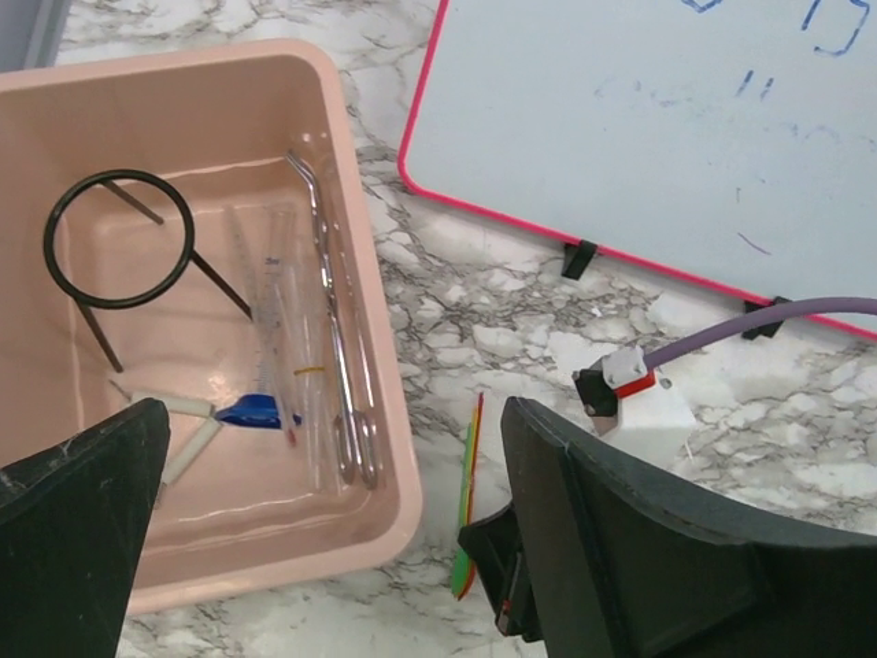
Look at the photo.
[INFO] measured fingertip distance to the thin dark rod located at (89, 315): 25 centimeters
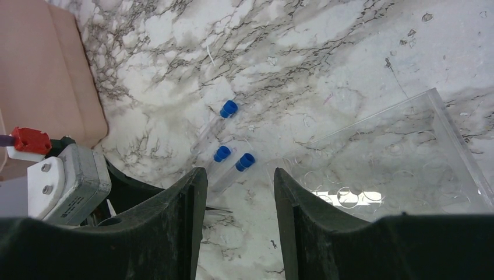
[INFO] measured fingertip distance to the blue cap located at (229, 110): 13 centimeters
